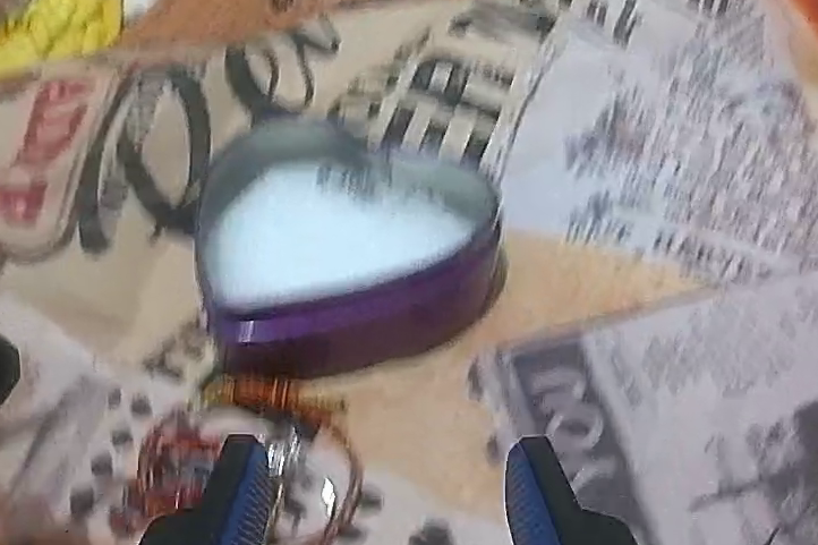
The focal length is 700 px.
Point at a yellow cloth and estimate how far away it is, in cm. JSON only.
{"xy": [70, 19], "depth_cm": 56.7}
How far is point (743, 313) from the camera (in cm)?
21.5
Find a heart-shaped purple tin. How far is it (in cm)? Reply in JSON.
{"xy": [341, 255], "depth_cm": 22.1}
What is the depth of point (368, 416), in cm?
20.2
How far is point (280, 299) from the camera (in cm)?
18.9
